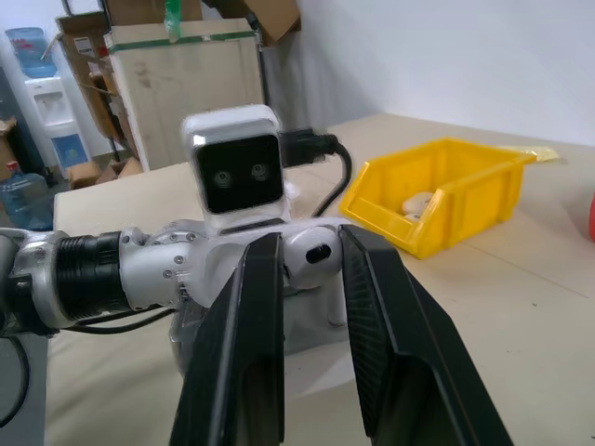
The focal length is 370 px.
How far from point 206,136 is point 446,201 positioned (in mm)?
266

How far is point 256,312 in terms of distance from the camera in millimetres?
64

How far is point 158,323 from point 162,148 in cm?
91.2

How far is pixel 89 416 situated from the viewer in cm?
25.7

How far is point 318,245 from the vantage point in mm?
97

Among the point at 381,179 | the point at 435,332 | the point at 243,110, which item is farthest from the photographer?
the point at 381,179

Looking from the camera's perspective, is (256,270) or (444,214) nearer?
(256,270)

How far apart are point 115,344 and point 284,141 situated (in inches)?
9.77

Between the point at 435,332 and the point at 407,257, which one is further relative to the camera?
the point at 407,257

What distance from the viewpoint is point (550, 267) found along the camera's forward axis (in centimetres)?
35.0

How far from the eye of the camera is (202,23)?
103.8cm

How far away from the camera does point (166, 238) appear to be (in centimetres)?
24.4

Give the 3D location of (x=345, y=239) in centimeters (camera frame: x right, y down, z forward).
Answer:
(1.3, 0.4, 9.3)

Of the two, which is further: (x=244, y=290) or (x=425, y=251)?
(x=425, y=251)

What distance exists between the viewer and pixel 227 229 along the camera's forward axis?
0.196 meters

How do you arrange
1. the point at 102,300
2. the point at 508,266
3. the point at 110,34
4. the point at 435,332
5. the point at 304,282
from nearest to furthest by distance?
the point at 435,332 → the point at 304,282 → the point at 102,300 → the point at 508,266 → the point at 110,34

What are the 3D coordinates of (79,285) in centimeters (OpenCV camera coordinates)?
(-13.1, 3.8, 22.4)

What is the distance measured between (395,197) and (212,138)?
0.346m

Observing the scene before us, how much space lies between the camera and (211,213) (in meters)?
0.186

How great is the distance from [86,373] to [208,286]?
21.2cm

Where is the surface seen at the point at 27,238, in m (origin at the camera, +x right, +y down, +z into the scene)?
(-0.172, 0.010, 0.236)

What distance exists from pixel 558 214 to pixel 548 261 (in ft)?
0.370

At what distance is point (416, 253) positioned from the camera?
0.371 m
